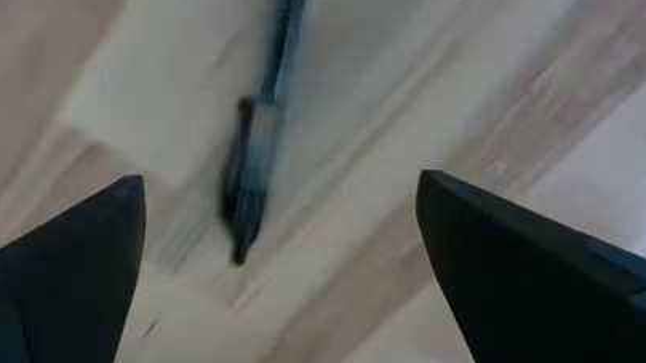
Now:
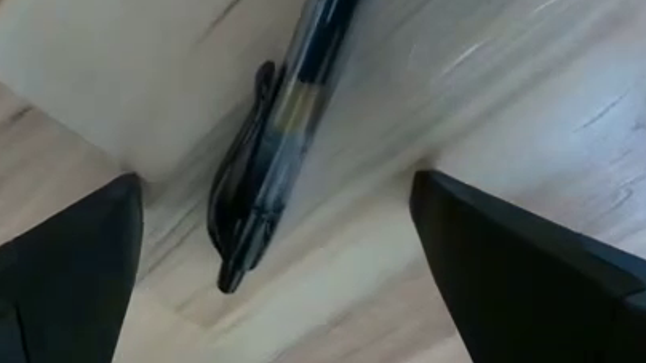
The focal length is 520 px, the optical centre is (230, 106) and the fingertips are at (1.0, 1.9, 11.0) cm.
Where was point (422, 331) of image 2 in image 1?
[396, 289]
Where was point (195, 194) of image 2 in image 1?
[208, 195]
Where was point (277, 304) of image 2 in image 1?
[278, 278]
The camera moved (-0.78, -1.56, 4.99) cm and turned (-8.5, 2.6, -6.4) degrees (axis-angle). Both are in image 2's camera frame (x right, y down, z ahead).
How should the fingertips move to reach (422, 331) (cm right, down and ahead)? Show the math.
In image 1: (396, 289)
Lens distortion: small
Corrected for the turn = (396, 289) rotated by (8.5, -2.6, 6.4) degrees = (348, 219)
Disparity in y = 219 - 331 = -112 px
Pixels from centre = 219 - 106 = 113 px
Depth = (focal length * move down - pixels from centre * move ahead) / disparity = (520 * (-1.56) - 113 * 4.99) / (-112) = (-811.2 - 563.87) / (-112) = -1375.07 / (-112) = 12.3 cm
Right of the camera = (x - centre x) * depth / focal length = (422 - 230) * 12.3 / 520 = 4.5 cm
Down from the camera = (y - centre y) * depth / focal length = (331 - 106) * 12.3 / 520 = 5.3 cm
Offset = (right, down, depth) - fingertips = (4.5, 5.3, 12.3) - (1.0, 1.9, 11.0) = (3.5, 3.4, 1.3) cm
If I closed now, would that point be between the fingertips? no
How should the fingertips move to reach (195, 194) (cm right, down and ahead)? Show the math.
In image 1: (208, 195)
Lens distortion: small
Corrected for the turn = (208, 195) rotated by (8.5, -2.6, 6.4) degrees = (179, 113)
Disparity in y = 113 - 194 = -81 px
Pixels from centre = 113 - 106 = 7 px
Depth = (focal length * move down - pixels from centre * move ahead) / disparity = (520 * (-1.56) - 7 * 4.99) / (-81) = (-811.2 - 34.93) / (-81) = -846.13 / (-81) = 10.4 cm
Right of the camera = (x - centre x) * depth / focal length = (195 - 230) * 10.4 / 520 = -0.7 cm
Down from the camera = (y - centre y) * depth / focal length = (194 - 106) * 10.4 / 520 = 1.8 cm
Offset = (right, down, depth) - fingertips = (-0.7, 1.8, 10.4) - (1.0, 1.9, 11.0) = (-1.7, -0.1, -0.6) cm
If I closed now, would that point be between the fingertips? yes
